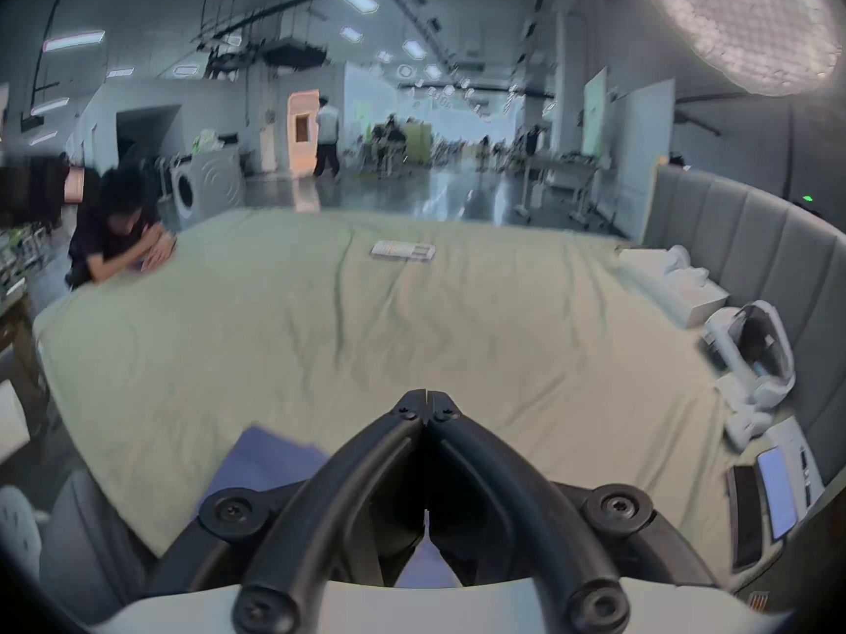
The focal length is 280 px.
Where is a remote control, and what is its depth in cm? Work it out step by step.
Location: (403, 249)
Endpoints: (372, 248), (434, 253)
Size in the image = √((434 - 372)² + (253 - 248)²) = 62 px
Physical size ≈ 16.4 cm
Distance = focal length × physical size / size in the image = 280 × 16.4 / 62 = 74.1 cm
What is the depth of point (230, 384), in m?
0.301
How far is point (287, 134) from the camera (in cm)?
646.7
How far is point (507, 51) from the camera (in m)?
5.467
